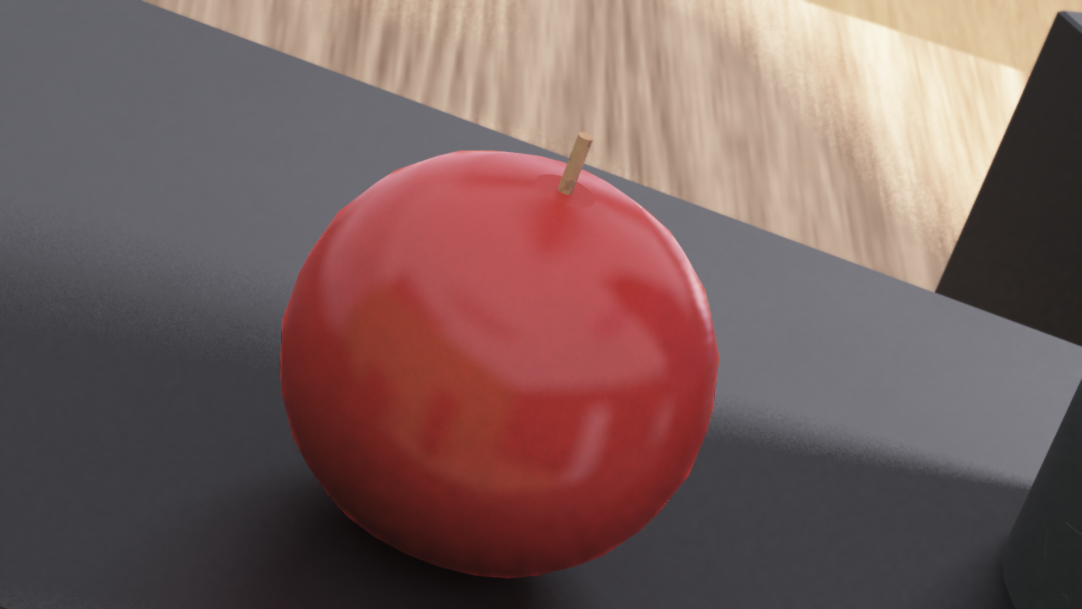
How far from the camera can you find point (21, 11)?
2.534ft

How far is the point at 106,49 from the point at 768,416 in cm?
15.3

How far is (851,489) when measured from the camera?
714mm

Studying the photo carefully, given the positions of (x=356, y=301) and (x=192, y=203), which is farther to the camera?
(x=192, y=203)

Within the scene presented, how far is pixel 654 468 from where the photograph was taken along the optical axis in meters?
0.617

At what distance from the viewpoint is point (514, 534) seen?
613mm

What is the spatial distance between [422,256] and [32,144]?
0.460 ft

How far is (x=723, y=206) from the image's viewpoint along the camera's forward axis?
5.172 feet

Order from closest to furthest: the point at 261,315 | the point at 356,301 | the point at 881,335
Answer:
the point at 356,301 < the point at 261,315 < the point at 881,335

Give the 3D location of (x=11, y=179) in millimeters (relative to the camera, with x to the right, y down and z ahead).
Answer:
(-97, -23, 709)

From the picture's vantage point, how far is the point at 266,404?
2.192ft

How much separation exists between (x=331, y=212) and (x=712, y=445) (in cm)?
8.9

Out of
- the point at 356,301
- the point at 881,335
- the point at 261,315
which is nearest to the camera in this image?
the point at 356,301

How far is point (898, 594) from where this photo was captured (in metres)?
0.685

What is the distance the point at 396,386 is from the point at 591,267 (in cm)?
3.6

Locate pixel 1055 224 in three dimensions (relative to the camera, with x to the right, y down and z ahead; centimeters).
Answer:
(12.9, -2.0, 97.8)

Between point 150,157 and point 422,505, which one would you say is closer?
point 422,505

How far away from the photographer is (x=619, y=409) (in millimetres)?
607

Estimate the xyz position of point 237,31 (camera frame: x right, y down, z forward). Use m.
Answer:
(-0.122, -0.110, 1.566)

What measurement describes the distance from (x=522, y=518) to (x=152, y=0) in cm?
97.8

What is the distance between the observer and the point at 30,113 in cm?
73.5

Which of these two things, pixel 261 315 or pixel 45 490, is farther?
pixel 261 315

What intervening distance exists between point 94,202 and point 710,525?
0.422 ft
